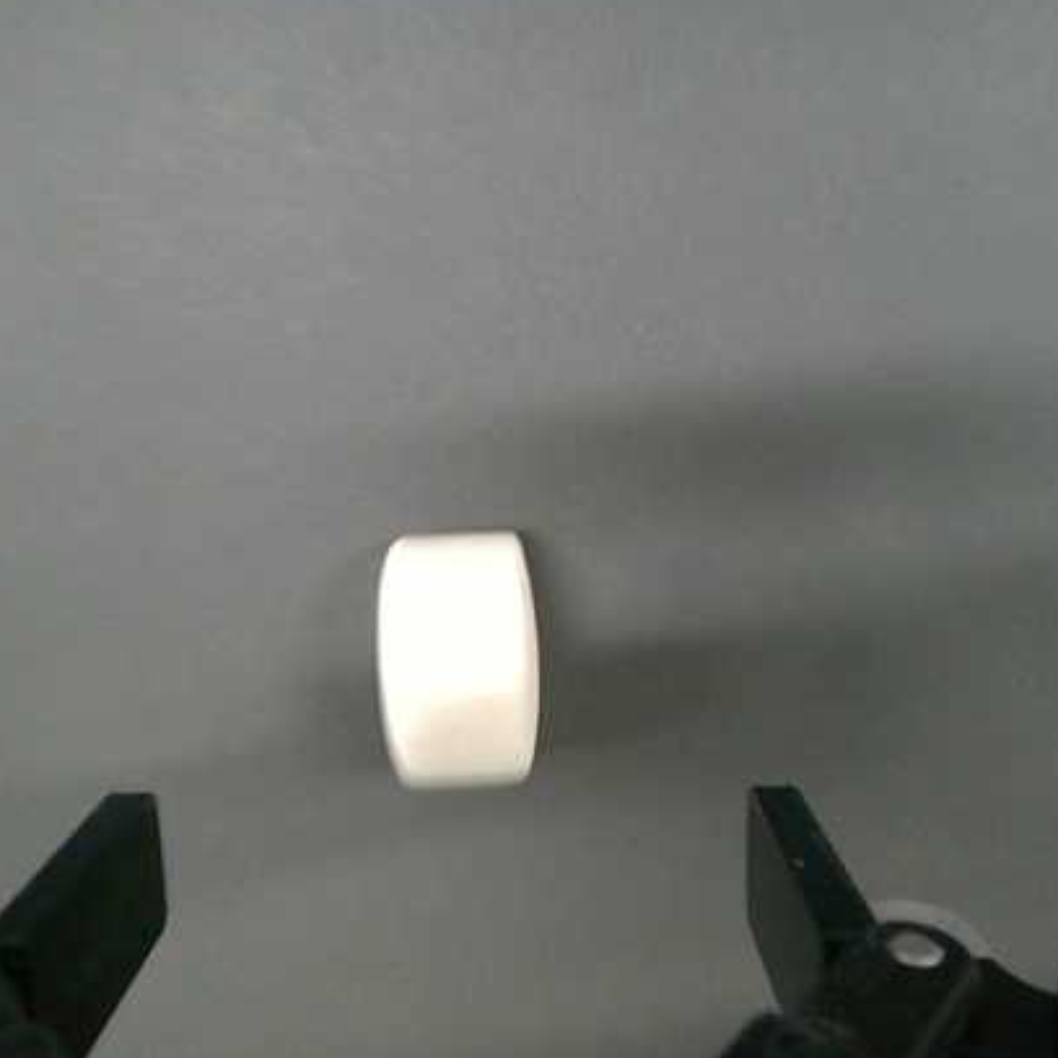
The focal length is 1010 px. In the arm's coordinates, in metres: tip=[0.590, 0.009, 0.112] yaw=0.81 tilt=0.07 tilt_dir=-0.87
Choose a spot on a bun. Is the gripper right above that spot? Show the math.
Bun: at (460, 657)
Going straight down, the gripper lands at: (478, 702)
Error right in the picture ~ -0.005 m
Error up in the picture ~ 0.011 m
Picture right, in the arm's axes = (cos(yaw), sin(yaw)) = (cos(0.81), sin(0.81)) = (0.689, 0.724)
Picture up, in the arm's axes = (-sin(yaw), cos(yaw)) = (-0.724, 0.689)
Move = error right * picture right + error up * picture up = -0.005 * (0.689, 0.724) + 0.011 * (-0.724, 0.689) = (-0.011, 0.004) m
Target = tip + move = (0.590, 0.009) + (-0.011, 0.004) = (0.579, 0.013) m
Length of the move = sqrt((-0.011)**2 + 0.004**2) = 0.012 m
Lined up (within 0.02 m)? 0.012 < 0.02, so yes
